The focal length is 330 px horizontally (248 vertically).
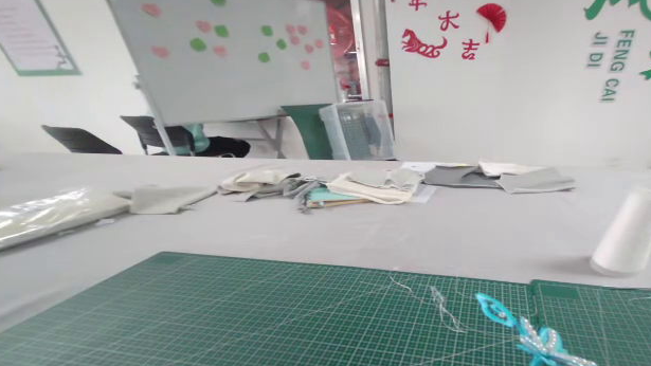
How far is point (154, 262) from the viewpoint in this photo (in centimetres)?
65.4

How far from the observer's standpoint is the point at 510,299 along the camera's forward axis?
13.99 inches

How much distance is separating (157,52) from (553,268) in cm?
240.2

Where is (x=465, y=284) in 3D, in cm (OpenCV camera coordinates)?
(18.7, 18.3, 40.2)

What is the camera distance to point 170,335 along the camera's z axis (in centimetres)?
43.3

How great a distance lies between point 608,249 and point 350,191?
59.0 cm

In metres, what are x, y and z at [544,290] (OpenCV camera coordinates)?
(0.285, 0.188, 0.358)

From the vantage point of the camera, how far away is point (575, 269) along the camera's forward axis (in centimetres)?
39.4

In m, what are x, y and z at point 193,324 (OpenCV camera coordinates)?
(-0.156, 0.231, 0.445)

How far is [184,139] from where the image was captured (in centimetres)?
398.6

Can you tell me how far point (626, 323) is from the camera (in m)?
0.274

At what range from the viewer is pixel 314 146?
274.0cm

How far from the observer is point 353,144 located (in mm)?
2928

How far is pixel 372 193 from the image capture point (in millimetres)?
819

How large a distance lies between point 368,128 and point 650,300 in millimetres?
2752

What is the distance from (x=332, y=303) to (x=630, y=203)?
1.409 feet

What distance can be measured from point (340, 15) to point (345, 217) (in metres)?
3.235
